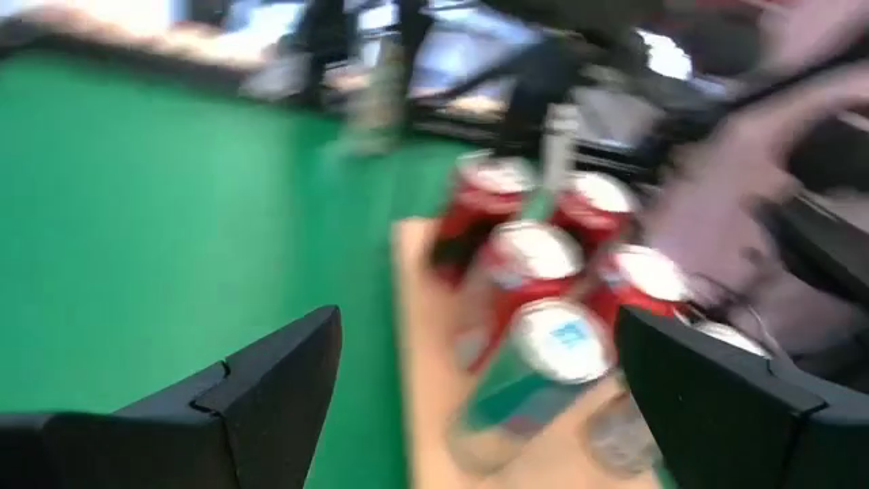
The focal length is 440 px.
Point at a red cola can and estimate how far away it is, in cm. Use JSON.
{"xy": [526, 269], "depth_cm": 29.2}
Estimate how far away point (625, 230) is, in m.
0.39
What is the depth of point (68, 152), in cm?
43.5
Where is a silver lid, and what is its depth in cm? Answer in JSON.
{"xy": [557, 328], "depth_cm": 24.6}
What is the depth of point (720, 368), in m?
0.07
